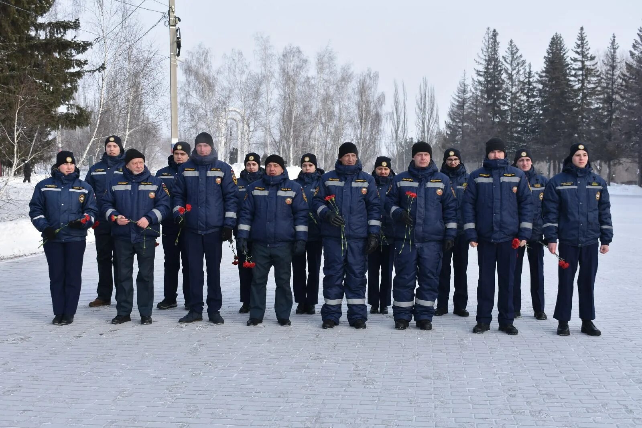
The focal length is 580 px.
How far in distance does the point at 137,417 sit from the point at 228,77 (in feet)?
136

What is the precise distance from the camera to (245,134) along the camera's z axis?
43.5 meters

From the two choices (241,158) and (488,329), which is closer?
(488,329)

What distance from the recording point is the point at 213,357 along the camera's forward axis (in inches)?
220

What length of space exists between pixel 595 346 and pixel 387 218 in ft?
9.38

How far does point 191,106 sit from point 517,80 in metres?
38.2

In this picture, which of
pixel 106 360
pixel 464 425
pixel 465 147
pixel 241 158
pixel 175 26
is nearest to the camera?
pixel 464 425

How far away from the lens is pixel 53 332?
6480mm

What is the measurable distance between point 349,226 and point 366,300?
1907mm

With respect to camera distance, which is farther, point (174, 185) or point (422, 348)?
point (174, 185)

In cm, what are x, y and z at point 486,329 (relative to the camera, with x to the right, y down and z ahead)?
(189, 132, 667)

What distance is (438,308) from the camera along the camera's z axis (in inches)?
300

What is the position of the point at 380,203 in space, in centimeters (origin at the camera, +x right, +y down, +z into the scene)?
(75, -13, 727)

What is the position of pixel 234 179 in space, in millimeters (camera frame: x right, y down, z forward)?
(-1065, -418, 7129)

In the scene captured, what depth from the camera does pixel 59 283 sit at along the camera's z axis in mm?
6891

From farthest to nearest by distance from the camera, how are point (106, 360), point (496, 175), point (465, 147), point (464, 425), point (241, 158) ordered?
1. point (465, 147)
2. point (241, 158)
3. point (496, 175)
4. point (106, 360)
5. point (464, 425)

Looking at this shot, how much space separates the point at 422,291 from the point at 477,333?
77 cm

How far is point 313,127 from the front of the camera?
47.9 meters

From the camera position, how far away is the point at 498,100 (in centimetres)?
6347

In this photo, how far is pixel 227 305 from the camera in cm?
805

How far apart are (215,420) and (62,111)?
1946 cm

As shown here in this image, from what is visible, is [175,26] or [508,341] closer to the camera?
[508,341]

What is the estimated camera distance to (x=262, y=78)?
4347cm
